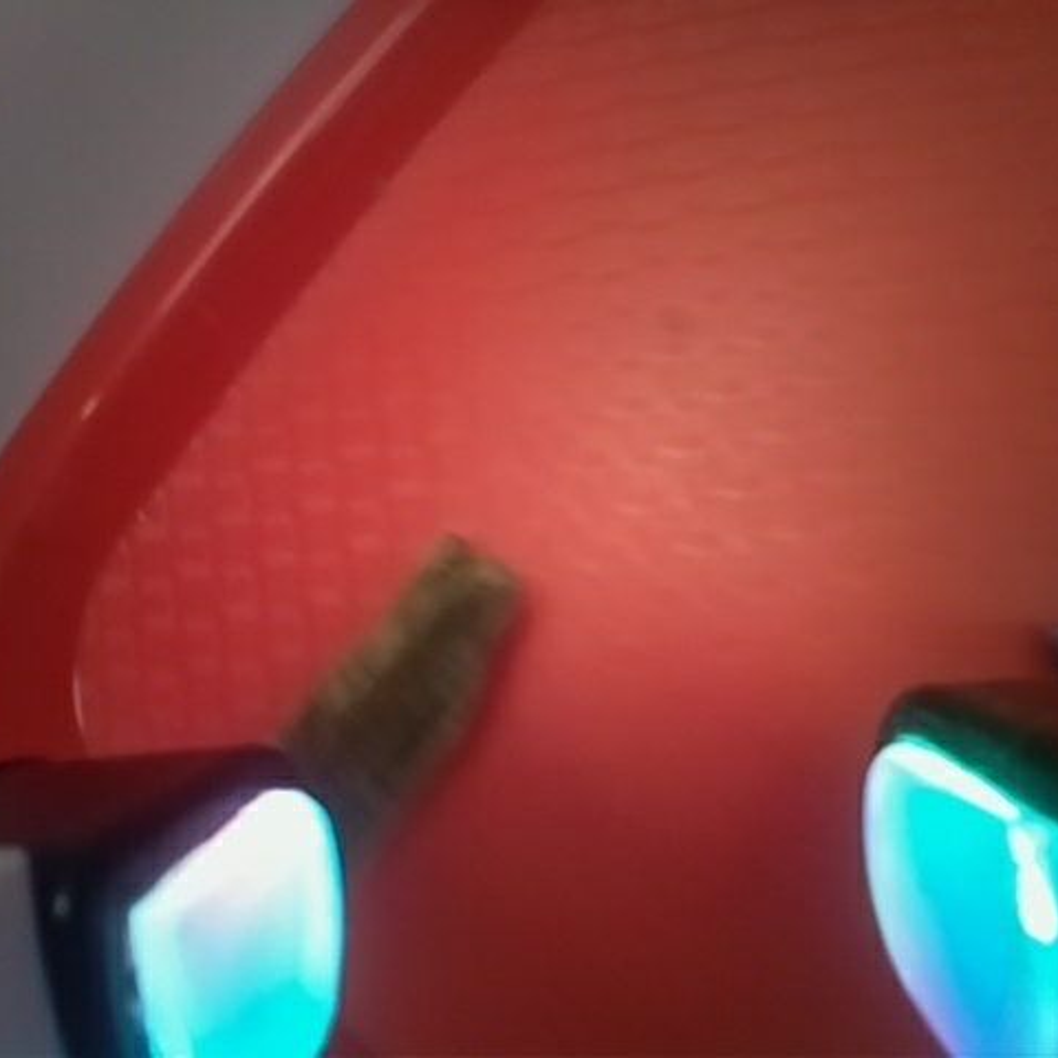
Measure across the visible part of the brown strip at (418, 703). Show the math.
Actual span ≈ 2.4 cm
Opposite edges: (355, 647), (461, 740)
Span in the image = √((461 − 355)² + (740 − 647)²) = 141 px
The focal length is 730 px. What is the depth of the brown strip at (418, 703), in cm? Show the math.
Distance from the camera = focal length × actual span ÷ span in the image = 730 × 2.4 ÷ 141 = 12.4 cm
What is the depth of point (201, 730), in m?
0.128
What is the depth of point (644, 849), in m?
0.121
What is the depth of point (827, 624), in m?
0.122
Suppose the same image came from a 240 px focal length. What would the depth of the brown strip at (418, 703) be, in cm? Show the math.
Distance from the camera = focal length × actual span ÷ span in the image = 240 × 2.4 ÷ 141 = 4.1 cm
